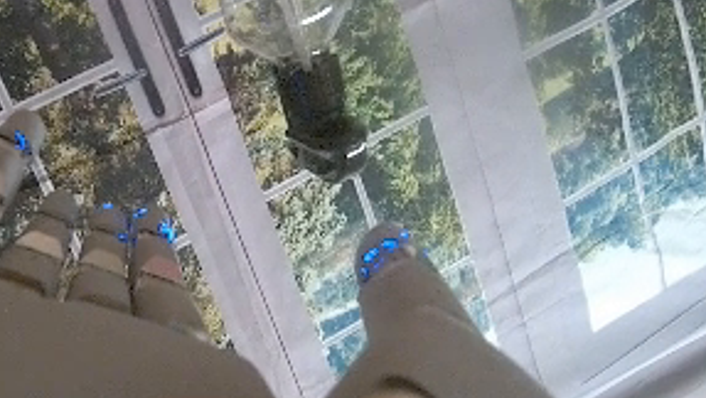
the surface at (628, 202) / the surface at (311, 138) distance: 743 millimetres
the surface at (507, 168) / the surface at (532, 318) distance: 203 millimetres
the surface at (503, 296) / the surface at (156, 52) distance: 551 millimetres
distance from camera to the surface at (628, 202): 910 millimetres
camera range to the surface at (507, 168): 797 millimetres
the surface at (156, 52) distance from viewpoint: 537 millimetres
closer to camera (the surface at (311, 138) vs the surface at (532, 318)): The surface at (311, 138)
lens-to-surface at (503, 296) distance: 832 millimetres
